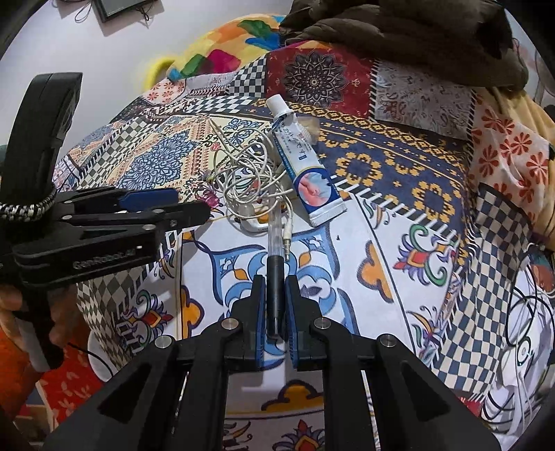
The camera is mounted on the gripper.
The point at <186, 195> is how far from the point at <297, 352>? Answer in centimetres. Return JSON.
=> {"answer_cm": 17.5}
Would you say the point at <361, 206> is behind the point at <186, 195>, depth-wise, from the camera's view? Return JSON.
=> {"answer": false}
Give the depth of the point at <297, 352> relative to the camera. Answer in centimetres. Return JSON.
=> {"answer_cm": 6.6}
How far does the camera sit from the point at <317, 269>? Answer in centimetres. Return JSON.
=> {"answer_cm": 13.3}
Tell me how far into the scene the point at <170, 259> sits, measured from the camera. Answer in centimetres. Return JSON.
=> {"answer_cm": 16.0}
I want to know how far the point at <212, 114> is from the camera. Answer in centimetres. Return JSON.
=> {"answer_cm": 27.7}
